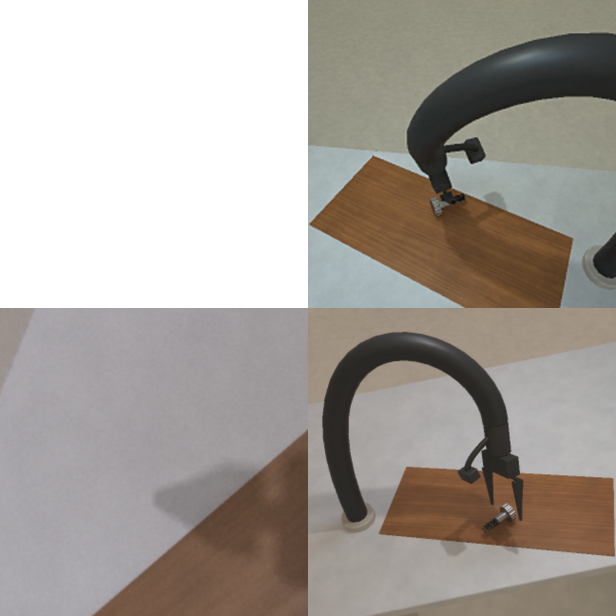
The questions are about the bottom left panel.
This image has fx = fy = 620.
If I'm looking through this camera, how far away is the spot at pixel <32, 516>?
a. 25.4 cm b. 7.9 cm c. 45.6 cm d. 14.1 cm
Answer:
a.
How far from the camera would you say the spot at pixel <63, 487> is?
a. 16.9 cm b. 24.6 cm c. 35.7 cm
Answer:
b.
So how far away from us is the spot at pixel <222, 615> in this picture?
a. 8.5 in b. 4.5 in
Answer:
a.
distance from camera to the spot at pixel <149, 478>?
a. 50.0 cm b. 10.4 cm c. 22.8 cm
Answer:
c.
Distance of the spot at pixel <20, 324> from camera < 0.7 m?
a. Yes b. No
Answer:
b.
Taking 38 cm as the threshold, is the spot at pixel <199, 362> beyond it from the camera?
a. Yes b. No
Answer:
b.
